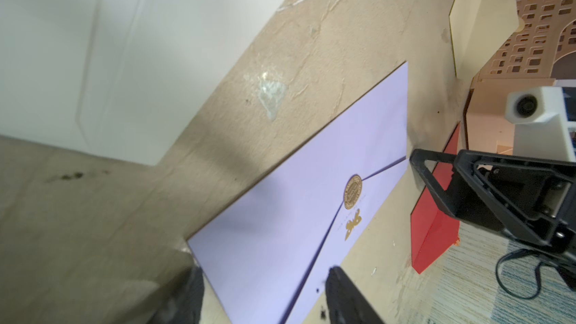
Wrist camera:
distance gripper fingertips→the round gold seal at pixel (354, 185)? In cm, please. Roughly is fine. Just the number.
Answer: 10
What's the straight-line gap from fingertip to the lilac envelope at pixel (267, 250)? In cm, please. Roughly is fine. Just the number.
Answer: 3
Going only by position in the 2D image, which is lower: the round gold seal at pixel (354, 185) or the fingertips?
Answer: the fingertips
